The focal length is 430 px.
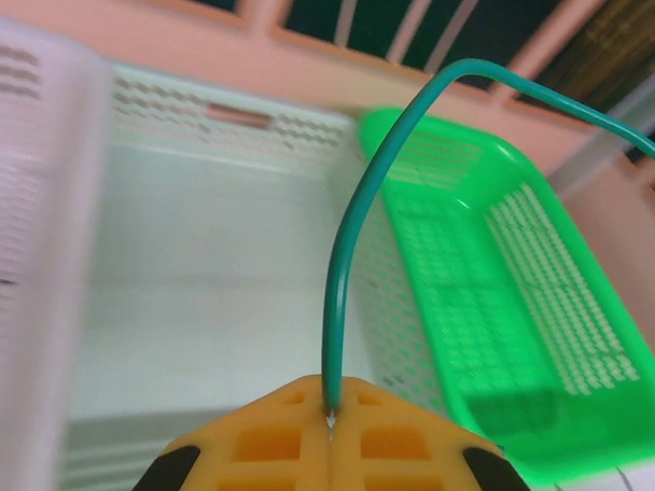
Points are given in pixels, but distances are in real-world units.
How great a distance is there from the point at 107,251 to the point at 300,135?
0.716ft

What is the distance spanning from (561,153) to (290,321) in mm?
608

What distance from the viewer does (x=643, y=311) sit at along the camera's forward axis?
0.65 metres

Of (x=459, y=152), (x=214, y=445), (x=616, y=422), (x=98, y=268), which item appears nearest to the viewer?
(x=214, y=445)

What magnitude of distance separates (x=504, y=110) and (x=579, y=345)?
340 millimetres

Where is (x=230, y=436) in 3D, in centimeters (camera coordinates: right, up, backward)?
(-1.5, -3.0, -6.7)

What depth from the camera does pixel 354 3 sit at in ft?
1.42

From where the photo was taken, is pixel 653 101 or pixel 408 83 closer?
pixel 408 83

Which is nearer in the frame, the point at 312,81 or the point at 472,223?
the point at 312,81

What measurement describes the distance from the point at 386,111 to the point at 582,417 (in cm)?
37.6

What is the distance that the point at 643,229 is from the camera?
26.06 inches

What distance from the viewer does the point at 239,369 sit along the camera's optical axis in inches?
13.08

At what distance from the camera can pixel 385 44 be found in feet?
1.57

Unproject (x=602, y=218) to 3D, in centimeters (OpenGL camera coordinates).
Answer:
(46.6, 4.7, -71.7)

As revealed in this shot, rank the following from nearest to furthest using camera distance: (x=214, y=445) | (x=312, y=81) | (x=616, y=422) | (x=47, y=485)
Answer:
(x=214, y=445)
(x=47, y=485)
(x=616, y=422)
(x=312, y=81)

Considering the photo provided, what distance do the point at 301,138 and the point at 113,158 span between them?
182 millimetres

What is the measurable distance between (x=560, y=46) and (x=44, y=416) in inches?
25.16

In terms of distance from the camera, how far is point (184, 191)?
1.328 ft

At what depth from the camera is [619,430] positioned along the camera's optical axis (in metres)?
0.39

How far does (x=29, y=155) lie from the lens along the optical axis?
13.64 inches

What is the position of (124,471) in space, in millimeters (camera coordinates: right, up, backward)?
(-128, -142, -265)

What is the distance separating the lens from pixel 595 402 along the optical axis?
427 millimetres
